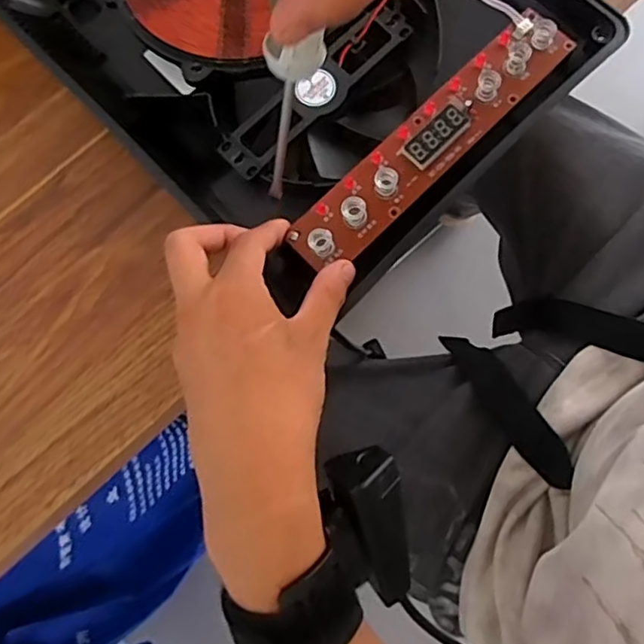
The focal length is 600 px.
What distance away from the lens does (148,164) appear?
357 mm

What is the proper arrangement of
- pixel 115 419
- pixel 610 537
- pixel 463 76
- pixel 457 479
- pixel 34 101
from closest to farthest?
1. pixel 610 537
2. pixel 463 76
3. pixel 115 419
4. pixel 34 101
5. pixel 457 479

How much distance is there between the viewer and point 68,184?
420 millimetres

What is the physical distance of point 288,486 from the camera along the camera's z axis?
0.842 feet

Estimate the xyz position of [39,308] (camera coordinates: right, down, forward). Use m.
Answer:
(-0.176, -0.012, 0.405)

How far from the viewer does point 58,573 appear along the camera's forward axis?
843 millimetres

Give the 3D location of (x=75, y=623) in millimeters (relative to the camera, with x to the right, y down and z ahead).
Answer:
(-303, 372, 855)

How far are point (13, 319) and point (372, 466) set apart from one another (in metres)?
0.256

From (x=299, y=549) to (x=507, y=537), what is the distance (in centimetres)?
26.7

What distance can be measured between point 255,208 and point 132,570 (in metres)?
0.716

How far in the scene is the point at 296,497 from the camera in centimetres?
25.7

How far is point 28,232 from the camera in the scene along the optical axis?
41.7cm

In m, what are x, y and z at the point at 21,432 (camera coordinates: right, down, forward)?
(-0.179, 0.063, 0.399)

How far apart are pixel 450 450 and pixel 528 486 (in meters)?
0.080

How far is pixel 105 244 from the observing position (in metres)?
0.406

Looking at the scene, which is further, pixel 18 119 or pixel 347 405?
pixel 347 405

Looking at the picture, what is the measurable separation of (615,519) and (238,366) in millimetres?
204

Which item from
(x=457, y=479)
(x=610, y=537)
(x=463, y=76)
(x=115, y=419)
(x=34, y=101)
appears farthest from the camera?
(x=457, y=479)

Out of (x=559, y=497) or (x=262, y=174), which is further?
(x=559, y=497)

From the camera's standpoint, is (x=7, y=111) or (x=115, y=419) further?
(x=7, y=111)

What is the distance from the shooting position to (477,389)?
534 mm

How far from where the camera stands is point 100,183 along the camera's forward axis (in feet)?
1.362

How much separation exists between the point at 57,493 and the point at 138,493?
565 mm
